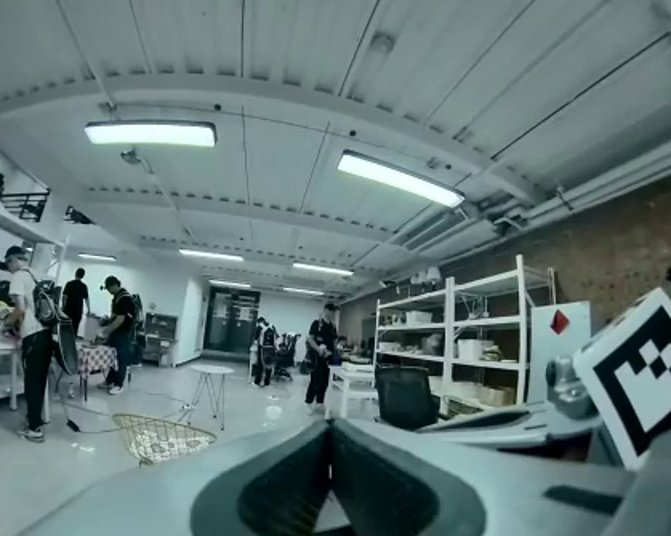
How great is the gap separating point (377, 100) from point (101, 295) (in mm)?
6224

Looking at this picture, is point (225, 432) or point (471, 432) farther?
point (225, 432)

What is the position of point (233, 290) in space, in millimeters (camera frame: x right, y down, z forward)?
(-2167, 444, 4851)

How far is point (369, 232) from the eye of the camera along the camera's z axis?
12.648ft

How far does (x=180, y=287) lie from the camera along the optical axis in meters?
4.524

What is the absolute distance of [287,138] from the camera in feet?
7.339

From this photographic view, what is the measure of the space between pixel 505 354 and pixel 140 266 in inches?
263.51

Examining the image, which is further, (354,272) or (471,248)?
(354,272)

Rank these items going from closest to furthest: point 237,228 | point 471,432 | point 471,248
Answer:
point 471,432 → point 471,248 → point 237,228

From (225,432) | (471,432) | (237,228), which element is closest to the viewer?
(471,432)

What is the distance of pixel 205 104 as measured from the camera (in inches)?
70.09

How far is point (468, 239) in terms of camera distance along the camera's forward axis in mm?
3315

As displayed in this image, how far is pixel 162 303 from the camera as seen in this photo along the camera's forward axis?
4.348 metres

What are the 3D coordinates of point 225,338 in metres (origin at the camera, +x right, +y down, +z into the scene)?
(-2.311, 1.441, 4.608)

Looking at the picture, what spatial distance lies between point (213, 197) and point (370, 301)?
11.842 feet

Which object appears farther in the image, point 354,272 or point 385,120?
point 354,272

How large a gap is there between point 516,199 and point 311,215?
268.5cm

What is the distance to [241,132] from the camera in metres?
2.142

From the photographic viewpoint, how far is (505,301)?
108.06 inches

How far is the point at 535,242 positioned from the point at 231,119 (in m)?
3.476

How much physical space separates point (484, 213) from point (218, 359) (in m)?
5.286

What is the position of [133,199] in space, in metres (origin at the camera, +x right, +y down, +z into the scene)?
(-2.993, -1.136, 2.966)

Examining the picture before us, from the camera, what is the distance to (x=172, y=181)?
2.831 metres
